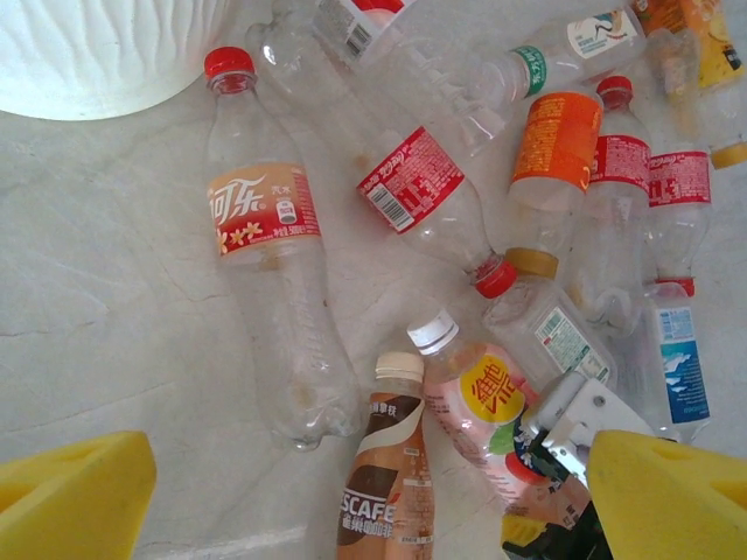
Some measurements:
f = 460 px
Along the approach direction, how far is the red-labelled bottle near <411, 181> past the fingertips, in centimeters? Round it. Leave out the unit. 22
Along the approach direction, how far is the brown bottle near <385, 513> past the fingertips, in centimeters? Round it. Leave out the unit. 11
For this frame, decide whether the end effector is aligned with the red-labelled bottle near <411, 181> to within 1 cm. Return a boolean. false
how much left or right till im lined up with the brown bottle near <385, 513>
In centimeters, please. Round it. right: 1
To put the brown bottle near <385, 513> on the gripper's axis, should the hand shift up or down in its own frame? down
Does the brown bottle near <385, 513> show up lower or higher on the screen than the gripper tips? lower
